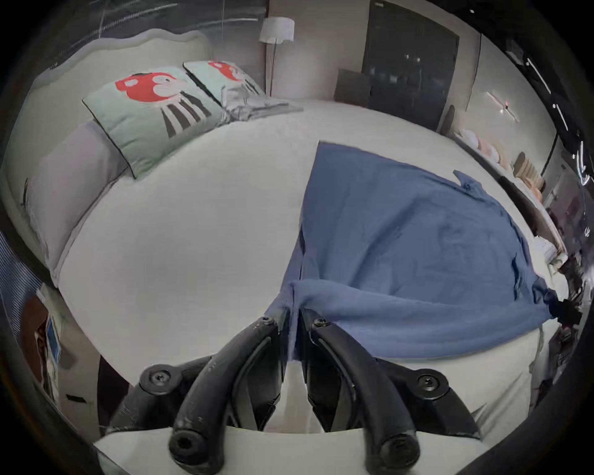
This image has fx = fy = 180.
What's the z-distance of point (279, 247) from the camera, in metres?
about 0.197 m
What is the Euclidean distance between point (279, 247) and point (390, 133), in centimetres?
about 67.4 cm
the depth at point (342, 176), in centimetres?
about 29.3 cm
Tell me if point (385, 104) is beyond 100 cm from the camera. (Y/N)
Y
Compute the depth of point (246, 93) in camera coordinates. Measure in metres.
about 0.608 m
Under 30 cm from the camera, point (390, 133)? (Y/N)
N
